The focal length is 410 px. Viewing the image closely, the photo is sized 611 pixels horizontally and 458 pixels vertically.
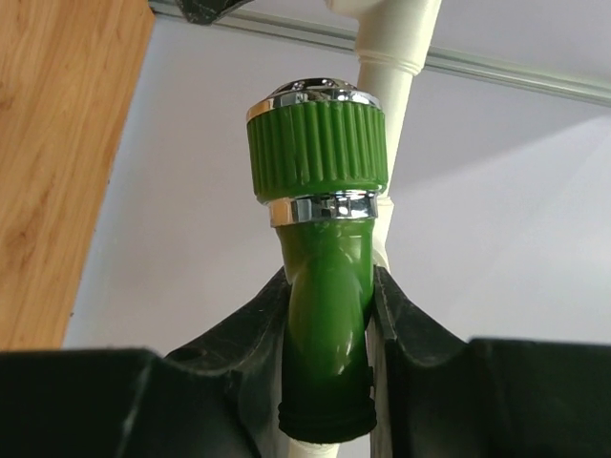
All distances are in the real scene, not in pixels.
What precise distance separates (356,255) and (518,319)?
69.9 centimetres

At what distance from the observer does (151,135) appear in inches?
29.00

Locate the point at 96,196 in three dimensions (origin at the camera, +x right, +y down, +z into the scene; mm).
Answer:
(-330, -52, 669)

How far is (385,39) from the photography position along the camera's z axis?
0.17 metres

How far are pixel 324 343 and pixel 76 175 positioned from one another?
614 millimetres

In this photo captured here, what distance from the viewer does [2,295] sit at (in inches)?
20.03

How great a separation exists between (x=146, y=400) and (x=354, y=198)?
3.07 inches

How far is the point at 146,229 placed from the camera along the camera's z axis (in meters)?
0.71

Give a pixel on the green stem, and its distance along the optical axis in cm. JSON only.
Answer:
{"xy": [326, 296], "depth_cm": 10.5}

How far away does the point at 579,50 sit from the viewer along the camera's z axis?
656 mm

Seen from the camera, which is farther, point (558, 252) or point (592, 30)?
point (558, 252)

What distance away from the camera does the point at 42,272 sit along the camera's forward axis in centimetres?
57.3

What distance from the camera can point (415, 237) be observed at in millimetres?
713

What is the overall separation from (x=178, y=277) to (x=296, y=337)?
63.2 centimetres

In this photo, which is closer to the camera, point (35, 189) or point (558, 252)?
point (35, 189)

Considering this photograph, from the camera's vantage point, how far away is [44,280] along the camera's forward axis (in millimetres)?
583

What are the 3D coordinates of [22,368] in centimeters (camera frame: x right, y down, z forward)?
(-2.3, 1.1, 3.5)

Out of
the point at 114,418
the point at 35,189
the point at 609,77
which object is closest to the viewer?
the point at 114,418
